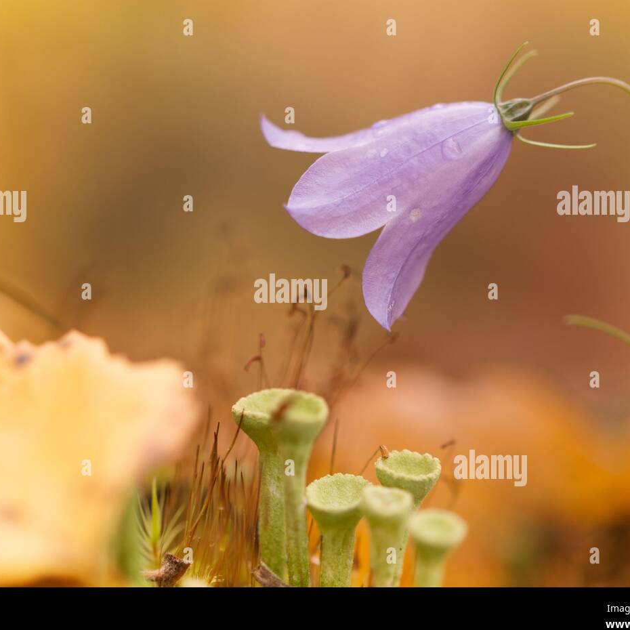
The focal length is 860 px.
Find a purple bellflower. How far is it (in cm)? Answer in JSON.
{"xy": [404, 185], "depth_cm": 6.7}
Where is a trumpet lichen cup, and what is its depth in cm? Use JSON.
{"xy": [284, 473], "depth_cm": 6.3}
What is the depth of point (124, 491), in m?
0.076
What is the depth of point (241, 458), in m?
0.082
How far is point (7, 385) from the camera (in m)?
0.075
